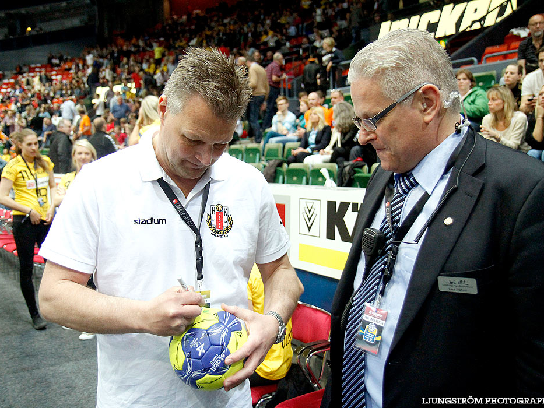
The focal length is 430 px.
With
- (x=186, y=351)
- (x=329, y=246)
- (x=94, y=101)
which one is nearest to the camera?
(x=186, y=351)

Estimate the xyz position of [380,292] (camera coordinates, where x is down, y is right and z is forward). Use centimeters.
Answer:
(28, 34, 135)

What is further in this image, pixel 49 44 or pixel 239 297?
pixel 49 44

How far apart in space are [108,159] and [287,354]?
188 centimetres

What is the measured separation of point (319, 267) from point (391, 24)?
933 centimetres

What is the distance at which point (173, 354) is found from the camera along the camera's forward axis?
3.81 ft

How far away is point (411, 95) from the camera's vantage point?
127cm

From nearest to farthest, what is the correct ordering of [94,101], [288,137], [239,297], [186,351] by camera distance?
1. [186,351]
2. [239,297]
3. [288,137]
4. [94,101]

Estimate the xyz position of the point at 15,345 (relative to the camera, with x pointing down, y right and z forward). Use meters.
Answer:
(1.39, -2.52, 4.25)

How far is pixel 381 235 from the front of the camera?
1.38 meters

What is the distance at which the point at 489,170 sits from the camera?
119 centimetres

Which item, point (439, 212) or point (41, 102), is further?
point (41, 102)

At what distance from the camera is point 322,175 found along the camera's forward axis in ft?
17.7

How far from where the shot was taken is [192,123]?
120 cm

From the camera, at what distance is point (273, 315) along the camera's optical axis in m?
1.30

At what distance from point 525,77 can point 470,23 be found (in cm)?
541

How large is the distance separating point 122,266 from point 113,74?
21375 mm

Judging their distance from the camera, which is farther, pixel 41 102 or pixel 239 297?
pixel 41 102

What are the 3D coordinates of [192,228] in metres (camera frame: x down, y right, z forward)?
(0.07, -0.24, 1.29)

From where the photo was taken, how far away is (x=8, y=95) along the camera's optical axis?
23770mm

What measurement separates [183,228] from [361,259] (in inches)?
25.3

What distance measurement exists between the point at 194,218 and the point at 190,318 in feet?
1.13

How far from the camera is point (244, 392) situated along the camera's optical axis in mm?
1376
